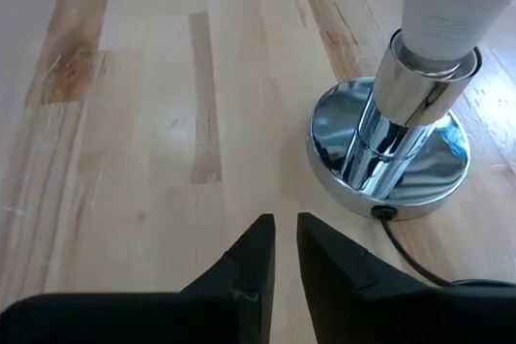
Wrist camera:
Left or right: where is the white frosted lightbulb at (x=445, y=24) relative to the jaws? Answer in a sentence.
Aligning the TCP with the white frosted lightbulb at (x=445, y=24) requires a shift to the right.
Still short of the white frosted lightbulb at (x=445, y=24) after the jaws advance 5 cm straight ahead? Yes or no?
No
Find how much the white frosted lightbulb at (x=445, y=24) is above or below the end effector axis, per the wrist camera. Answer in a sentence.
To bring the jaws onto the white frosted lightbulb at (x=445, y=24) vertically in the wrist view, the gripper should travel 6.5 cm up.
